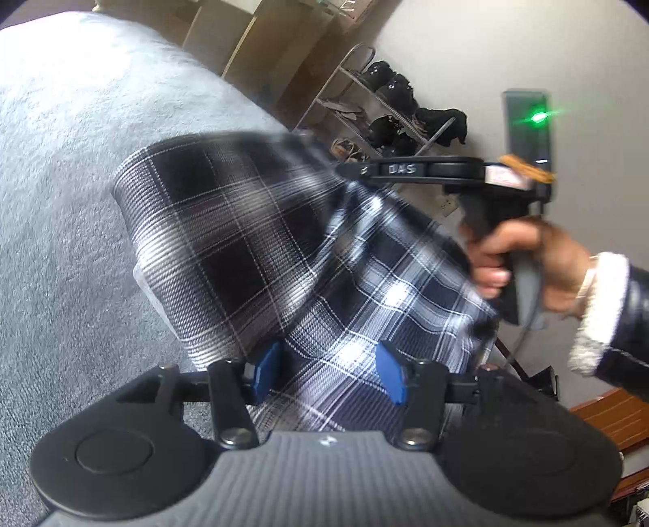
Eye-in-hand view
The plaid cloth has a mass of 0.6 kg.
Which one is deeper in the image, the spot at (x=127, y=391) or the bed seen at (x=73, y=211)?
The bed seen at (x=73, y=211).
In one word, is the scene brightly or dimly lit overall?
Brightly
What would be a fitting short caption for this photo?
Gripper holding fabric above a bed
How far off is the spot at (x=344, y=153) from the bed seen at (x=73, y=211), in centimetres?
Approximately 107.6 cm.
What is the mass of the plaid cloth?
The plaid cloth has a mass of 0.6 kg.
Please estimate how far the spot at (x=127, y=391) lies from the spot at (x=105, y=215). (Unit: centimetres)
Approximately 16.5 cm.
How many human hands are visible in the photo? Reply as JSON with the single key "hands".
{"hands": 1}
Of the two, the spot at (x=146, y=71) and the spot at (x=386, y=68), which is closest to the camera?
The spot at (x=146, y=71).
